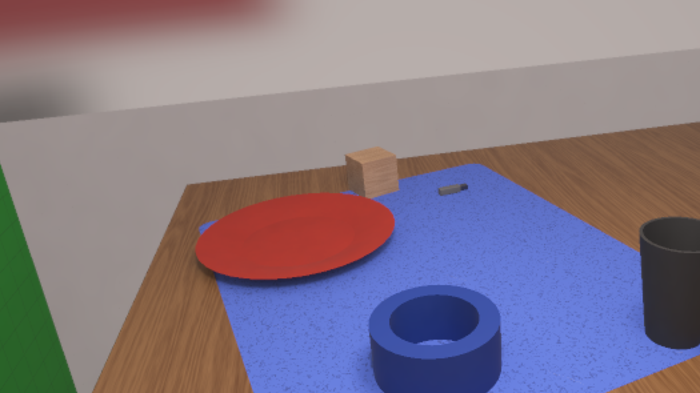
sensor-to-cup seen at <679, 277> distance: 496 millimeters
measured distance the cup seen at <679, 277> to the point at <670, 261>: 16 millimeters
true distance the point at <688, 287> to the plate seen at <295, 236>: 474 millimeters
